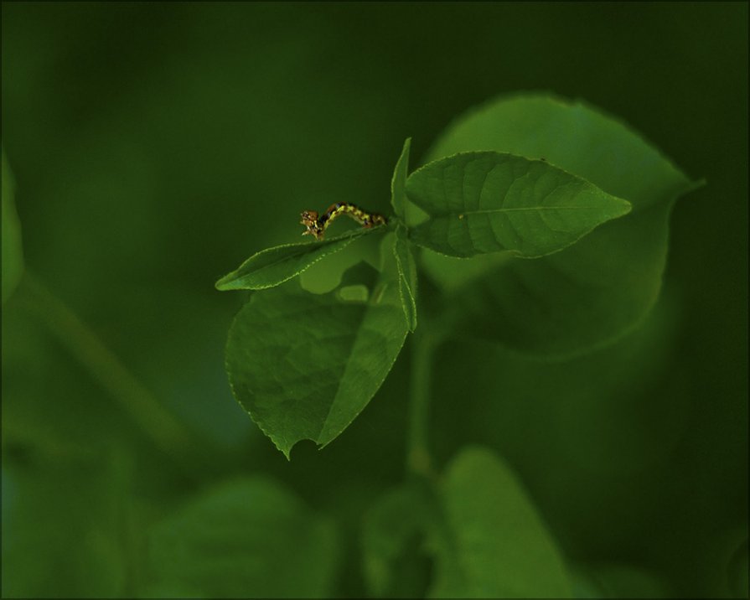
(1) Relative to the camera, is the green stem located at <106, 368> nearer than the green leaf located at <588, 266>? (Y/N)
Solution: N.
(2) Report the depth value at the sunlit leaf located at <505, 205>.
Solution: 22.0 cm.
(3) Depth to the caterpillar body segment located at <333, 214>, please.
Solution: 22.6 cm.
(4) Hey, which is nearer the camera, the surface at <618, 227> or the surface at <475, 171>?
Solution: The surface at <475, 171>.
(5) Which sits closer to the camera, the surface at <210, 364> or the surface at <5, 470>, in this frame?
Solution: The surface at <5, 470>.
